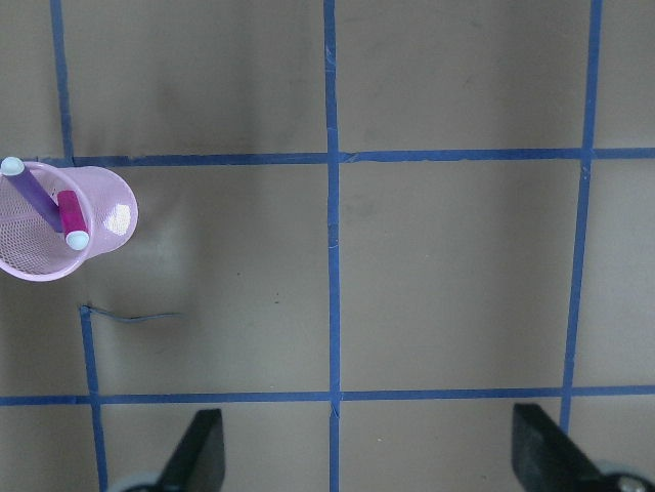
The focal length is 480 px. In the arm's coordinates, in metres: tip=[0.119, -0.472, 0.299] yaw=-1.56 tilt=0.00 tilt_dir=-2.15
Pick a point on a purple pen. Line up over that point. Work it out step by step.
Purple pen: at (12, 168)
Spot straight below the gripper: (341, 269)
Error right in the image: about -0.232 m
Error up in the image: about 0.098 m
Image right, in the arm's axes = (cos(yaw), sin(yaw)) = (cos(-1.56), sin(-1.56)) = (0.011, -1.000)
Image up, in the arm's axes = (-sin(yaw), cos(yaw)) = (1.000, 0.011)
Move = error right * image right + error up * image up = -0.232 * (0.011, -1.000) + 0.098 * (1.000, 0.011) = (0.095, 0.233) m
Goal = tip + move = (0.119, -0.472) + (0.095, 0.233) = (0.214, -0.239) m
Length of the move = sqrt(0.095^2 + 0.233^2) = 0.252 m
Lined up before moving (within 0.02 m)? 0.252 >= 0.02, so no
